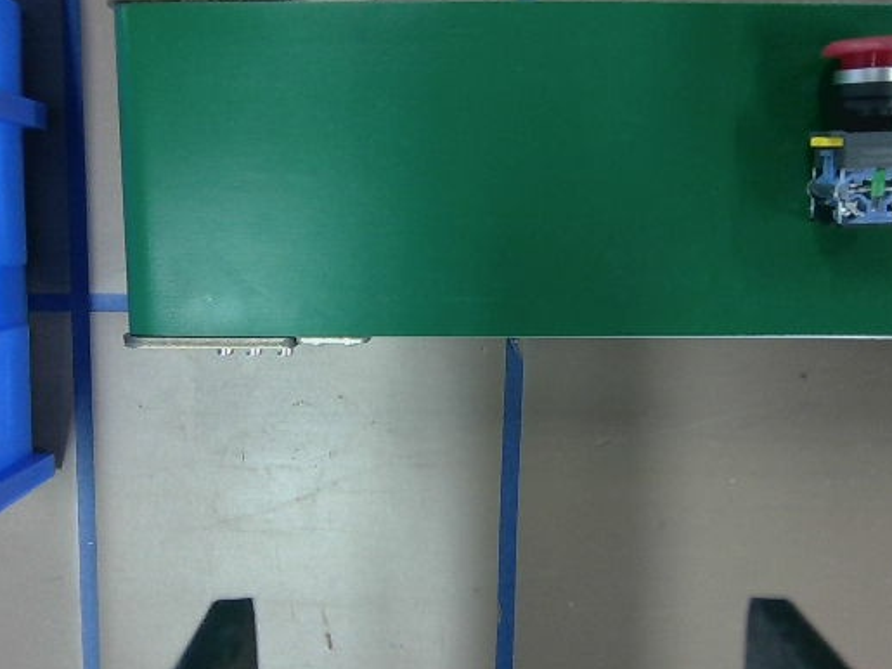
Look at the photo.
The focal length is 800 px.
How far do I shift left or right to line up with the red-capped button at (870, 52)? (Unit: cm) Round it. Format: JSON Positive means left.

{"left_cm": -17}

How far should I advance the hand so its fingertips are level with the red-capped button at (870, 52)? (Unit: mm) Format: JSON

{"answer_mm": 205}

